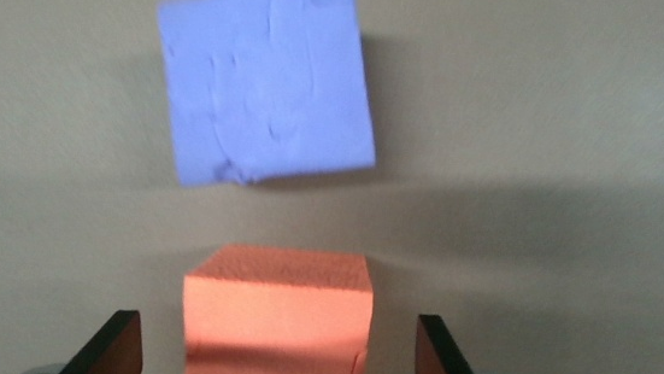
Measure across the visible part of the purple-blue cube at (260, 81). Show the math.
Real size ≈ 6.0 cm
Opposite edges: (169, 93), (363, 68)
Size in the image = √((363 - 169)² + (93 - 68)²) = 196 px
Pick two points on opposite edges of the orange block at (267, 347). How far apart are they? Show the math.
Real size ≈ 5.4 cm
Opposite edges: (187, 346), (365, 350)
Size in the image = √((365 - 187)² + (350 - 346)²) = 178 px
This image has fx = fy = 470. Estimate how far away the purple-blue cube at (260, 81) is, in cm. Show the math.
Distance from the camera = focal length · real size / size in the image = 470 · 6.0 / 196 = 14.4 cm
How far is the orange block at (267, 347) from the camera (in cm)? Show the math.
Distance from the camera = focal length · real size / size in the image = 470 · 5.4 / 178 = 14.3 cm
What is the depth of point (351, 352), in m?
0.140
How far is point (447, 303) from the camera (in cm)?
19.7
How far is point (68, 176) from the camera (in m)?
0.208
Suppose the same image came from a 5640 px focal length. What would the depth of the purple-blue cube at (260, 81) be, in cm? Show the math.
Distance from the camera = focal length · real size / size in the image = 5640 · 6.0 / 196 = 172.7 cm
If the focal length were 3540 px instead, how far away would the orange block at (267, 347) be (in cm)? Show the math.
Distance from the camera = focal length · real size / size in the image = 3540 · 5.4 / 178 = 107.4 cm
